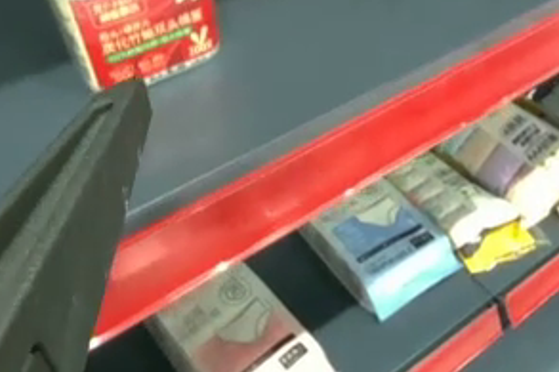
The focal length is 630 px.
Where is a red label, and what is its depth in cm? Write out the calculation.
Position in the image: (147, 23)
Opposite edges: (83, 47), (213, 10)
Size in the image = √((213 - 83)² + (47 - 10)²) = 135 px
True size ≈ 7.5 cm
Distance = focal length × true size / size in the image = 630 × 7.5 / 135 = 35.0 cm
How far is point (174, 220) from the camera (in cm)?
31.3
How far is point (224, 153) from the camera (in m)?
0.33
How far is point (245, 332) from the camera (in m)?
0.68
